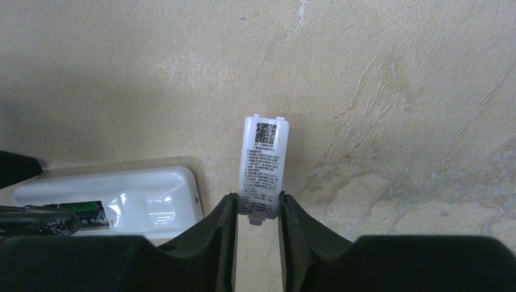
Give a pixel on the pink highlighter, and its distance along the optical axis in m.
no pink highlighter visible
